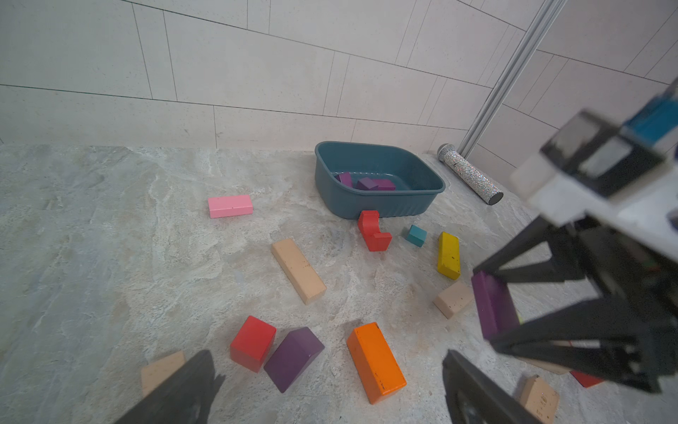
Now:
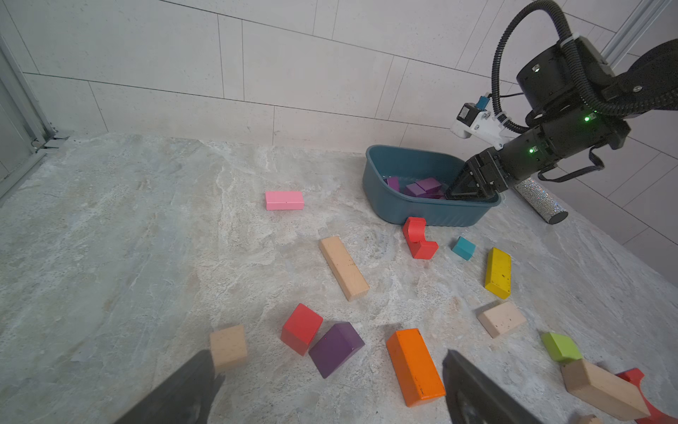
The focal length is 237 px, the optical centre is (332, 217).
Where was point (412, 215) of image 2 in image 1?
[365, 208]
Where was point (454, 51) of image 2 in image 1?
[393, 47]
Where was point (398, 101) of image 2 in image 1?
[345, 97]
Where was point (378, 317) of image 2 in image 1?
[337, 316]
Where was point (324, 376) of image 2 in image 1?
[282, 390]
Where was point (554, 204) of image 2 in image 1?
[492, 186]
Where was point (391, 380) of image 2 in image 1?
[353, 379]
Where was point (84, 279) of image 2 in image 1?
out of view
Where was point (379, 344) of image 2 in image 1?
[339, 344]
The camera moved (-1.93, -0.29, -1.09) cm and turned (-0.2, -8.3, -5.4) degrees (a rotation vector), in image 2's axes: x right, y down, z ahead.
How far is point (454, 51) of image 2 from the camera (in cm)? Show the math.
In image 1: (393, 47)
Lens distortion: small, but non-square pixels can throw off triangulation
Estimated depth ≈ 50.9 cm
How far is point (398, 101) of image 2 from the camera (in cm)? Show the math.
In image 1: (345, 97)
Lens distortion: small, but non-square pixels can throw off triangulation
Estimated depth ≈ 54.9 cm
